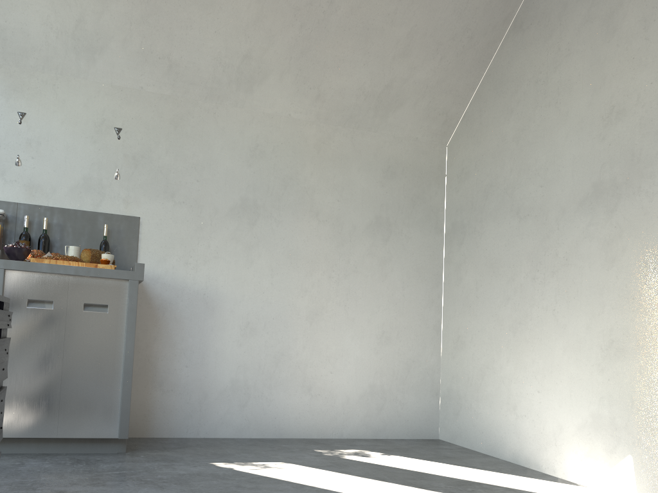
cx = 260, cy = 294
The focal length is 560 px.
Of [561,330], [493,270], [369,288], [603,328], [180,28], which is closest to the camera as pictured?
[603,328]

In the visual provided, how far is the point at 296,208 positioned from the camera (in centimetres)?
416

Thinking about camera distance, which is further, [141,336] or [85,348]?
[141,336]

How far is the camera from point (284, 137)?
4163 millimetres

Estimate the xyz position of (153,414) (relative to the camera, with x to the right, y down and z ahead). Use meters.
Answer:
(-0.72, 0.81, 3.77)

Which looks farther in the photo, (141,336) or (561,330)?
(141,336)

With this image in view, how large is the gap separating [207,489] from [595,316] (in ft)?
7.62

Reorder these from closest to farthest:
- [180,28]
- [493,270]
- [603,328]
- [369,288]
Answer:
[603,328]
[180,28]
[493,270]
[369,288]

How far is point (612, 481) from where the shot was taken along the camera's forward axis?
296 centimetres

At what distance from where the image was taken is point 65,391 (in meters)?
3.10

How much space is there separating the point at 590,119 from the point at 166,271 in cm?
277

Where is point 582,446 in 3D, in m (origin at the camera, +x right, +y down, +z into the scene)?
(1.80, 0.85, 3.15)

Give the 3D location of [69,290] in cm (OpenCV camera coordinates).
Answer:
(-106, -2, 314)

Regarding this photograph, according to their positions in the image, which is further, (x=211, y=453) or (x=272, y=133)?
(x=272, y=133)

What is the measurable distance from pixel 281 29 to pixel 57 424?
2.86 metres

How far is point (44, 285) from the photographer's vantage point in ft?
10.2

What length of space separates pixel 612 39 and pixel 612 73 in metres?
0.20

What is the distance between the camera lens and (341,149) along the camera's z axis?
14.1ft

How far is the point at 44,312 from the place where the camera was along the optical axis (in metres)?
3.09

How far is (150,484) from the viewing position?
263 centimetres

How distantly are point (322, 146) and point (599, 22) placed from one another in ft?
6.08

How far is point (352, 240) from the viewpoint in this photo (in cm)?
428

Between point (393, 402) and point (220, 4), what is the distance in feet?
9.99
